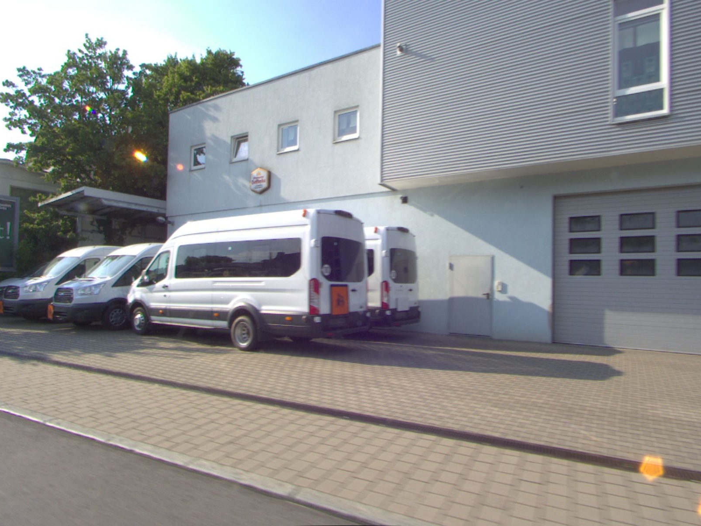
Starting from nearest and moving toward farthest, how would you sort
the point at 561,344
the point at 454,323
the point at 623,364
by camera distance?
the point at 623,364
the point at 561,344
the point at 454,323

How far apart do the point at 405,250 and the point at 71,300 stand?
8753 millimetres

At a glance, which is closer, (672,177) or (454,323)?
(672,177)

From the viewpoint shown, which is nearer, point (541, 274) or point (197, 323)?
point (197, 323)

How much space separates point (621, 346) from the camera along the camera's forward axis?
386 inches

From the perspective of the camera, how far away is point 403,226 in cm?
1268

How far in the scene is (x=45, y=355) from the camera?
7842 mm

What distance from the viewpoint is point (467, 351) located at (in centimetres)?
912

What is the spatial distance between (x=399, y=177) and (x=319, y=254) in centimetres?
468

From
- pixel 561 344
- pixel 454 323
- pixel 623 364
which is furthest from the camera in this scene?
pixel 454 323

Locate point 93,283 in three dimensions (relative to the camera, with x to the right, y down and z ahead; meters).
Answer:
(-6.72, 0.51, 11.15)

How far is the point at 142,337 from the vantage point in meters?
10.1

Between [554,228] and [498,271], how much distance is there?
5.42 feet

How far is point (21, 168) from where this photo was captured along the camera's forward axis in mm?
22112

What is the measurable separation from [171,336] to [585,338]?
9.98 metres

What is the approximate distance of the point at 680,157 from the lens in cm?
908

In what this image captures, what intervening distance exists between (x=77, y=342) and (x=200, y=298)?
288 centimetres

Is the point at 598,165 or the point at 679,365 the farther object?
the point at 598,165

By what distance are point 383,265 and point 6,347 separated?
8090mm

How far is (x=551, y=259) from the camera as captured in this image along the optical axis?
10.5 m

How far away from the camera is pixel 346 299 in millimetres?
8380

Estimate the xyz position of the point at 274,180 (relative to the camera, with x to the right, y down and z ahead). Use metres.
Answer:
(-2.75, -2.83, 15.44)

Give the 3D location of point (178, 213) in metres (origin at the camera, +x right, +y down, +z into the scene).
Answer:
(-7.38, -2.01, 18.36)
